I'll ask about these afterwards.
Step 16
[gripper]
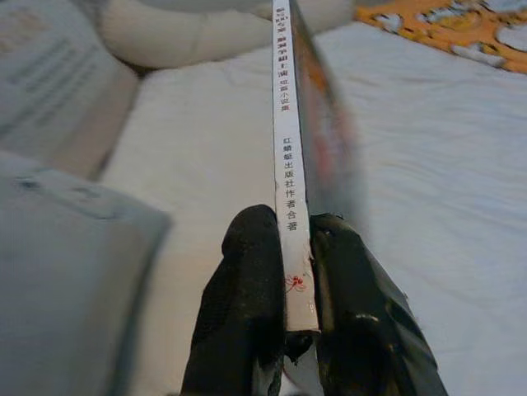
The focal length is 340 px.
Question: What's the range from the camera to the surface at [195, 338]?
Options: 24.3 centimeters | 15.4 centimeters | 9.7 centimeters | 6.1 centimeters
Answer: 6.1 centimeters

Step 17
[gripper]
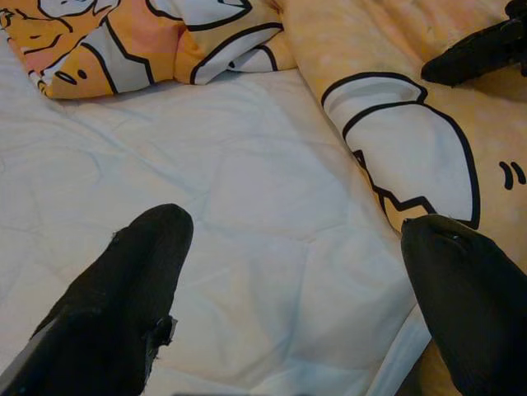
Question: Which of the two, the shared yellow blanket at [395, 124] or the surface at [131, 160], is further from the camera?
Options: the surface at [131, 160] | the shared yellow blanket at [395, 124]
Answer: the surface at [131, 160]

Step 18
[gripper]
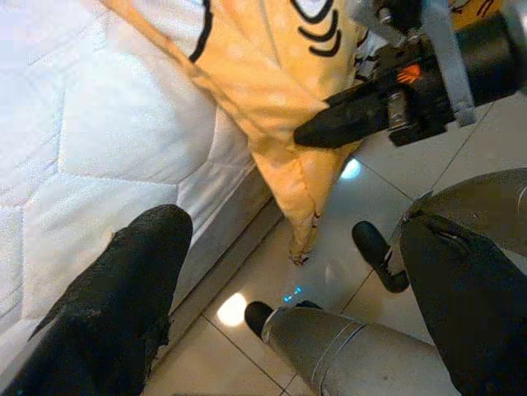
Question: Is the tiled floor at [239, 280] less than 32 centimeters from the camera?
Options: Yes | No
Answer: No

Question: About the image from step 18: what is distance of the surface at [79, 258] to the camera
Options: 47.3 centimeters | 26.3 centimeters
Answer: 26.3 centimeters

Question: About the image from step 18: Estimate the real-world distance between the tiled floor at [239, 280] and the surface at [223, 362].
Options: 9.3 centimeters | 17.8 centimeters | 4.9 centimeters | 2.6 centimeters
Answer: 17.8 centimeters

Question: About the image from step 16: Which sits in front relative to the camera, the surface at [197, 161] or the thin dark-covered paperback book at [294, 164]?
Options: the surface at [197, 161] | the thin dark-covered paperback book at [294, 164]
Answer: the thin dark-covered paperback book at [294, 164]

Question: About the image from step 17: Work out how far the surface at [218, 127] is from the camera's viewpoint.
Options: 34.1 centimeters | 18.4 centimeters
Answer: 34.1 centimeters

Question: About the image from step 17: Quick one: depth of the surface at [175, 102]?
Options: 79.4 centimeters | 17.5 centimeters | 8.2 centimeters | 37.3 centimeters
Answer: 37.3 centimeters

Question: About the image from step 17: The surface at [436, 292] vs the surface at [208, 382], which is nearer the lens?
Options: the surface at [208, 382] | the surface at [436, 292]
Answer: the surface at [436, 292]

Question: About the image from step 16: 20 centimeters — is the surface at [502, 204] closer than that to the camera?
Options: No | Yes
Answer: No

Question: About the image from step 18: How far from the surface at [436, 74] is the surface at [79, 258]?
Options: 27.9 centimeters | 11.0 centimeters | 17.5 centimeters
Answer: 27.9 centimeters

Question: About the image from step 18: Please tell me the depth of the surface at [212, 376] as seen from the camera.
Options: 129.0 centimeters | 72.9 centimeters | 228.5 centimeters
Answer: 72.9 centimeters

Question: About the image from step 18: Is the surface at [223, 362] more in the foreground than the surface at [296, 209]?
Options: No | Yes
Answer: No

